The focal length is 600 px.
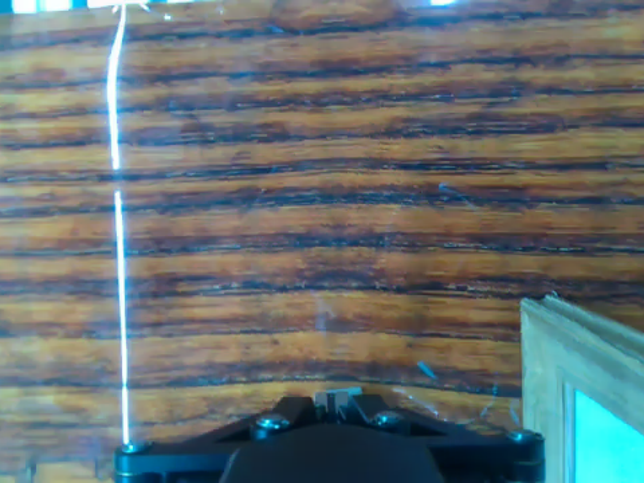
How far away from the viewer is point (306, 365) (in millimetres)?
305

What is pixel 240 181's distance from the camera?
0.977 ft

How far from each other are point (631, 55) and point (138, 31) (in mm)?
232

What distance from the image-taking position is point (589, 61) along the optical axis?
0.912 ft

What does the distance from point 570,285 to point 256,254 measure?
0.154 m

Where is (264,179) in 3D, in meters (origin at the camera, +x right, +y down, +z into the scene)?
(-0.028, -0.031, 0.297)

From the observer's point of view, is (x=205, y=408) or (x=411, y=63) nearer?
(x=411, y=63)

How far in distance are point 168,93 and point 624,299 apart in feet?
0.793

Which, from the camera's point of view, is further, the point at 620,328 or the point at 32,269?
the point at 32,269

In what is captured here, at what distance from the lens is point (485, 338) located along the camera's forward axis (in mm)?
296

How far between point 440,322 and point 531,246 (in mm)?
57

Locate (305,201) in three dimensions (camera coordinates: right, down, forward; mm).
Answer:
(-8, -19, 296)

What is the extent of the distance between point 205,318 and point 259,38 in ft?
0.458

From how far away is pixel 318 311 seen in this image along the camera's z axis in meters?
0.302

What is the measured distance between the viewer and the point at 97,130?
30.1 centimetres

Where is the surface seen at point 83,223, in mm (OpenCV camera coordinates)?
(-118, -9, 306)

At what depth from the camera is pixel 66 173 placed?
0.305 meters

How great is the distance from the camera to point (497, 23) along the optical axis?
0.280 metres

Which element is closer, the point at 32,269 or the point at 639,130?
the point at 639,130

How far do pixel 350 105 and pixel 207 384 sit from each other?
15.7 cm

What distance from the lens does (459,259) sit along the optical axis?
293mm
